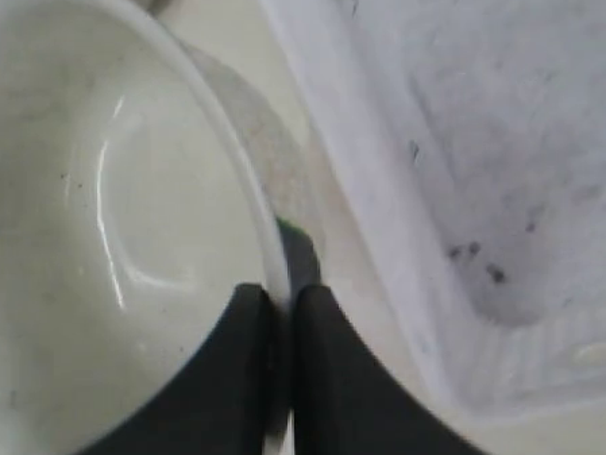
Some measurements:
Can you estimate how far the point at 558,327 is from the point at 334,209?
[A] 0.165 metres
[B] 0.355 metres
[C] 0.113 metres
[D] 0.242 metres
[C]
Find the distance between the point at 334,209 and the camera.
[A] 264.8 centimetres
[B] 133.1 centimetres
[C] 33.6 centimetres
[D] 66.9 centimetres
[C]
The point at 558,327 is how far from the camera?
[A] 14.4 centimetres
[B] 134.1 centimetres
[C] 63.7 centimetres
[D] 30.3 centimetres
[D]
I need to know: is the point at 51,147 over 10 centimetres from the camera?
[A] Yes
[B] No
[A]
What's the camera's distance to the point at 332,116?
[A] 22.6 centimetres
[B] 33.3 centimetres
[B]
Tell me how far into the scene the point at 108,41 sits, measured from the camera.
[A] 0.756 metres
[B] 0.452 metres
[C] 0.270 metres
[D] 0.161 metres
[D]
